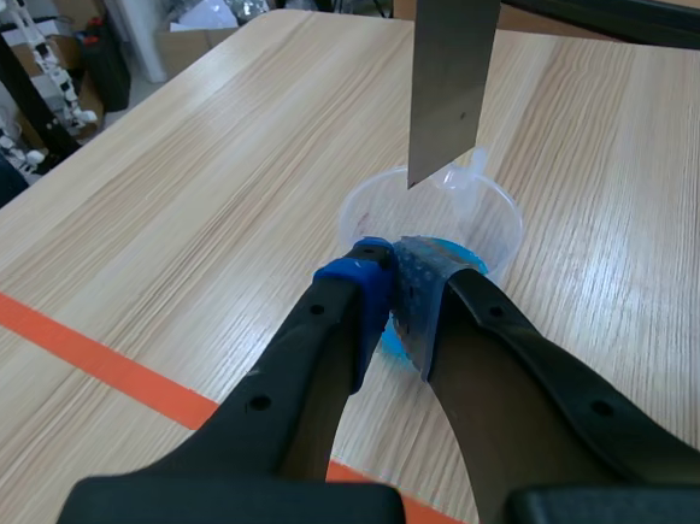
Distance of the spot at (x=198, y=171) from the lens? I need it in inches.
around 17.4 inches

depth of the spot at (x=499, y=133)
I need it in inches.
around 17.3 inches

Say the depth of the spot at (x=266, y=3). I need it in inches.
around 91.1 inches

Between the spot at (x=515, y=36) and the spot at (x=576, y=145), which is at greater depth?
the spot at (x=515, y=36)

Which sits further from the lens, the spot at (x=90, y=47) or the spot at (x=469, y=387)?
the spot at (x=90, y=47)

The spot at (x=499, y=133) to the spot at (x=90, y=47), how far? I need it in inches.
around 84.9 inches

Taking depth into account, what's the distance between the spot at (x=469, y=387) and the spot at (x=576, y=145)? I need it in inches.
around 15.4 inches

